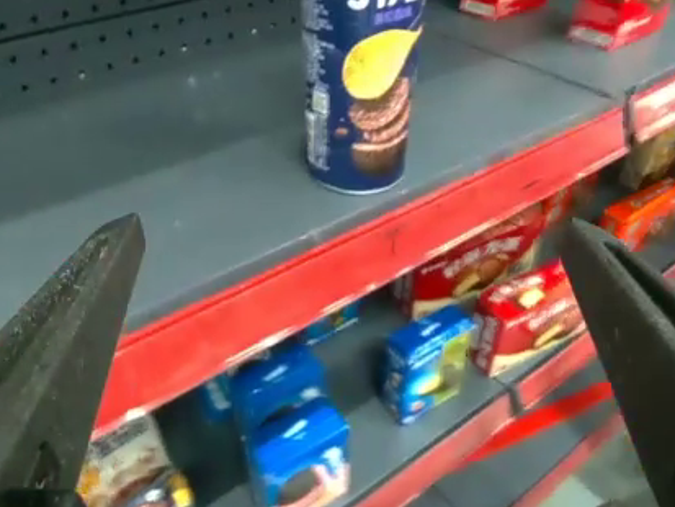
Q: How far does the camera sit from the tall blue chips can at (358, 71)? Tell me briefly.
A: 282 mm, roughly.
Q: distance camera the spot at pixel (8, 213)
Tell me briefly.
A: Its depth is about 312 mm.
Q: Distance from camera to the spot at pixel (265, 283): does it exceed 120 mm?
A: Yes
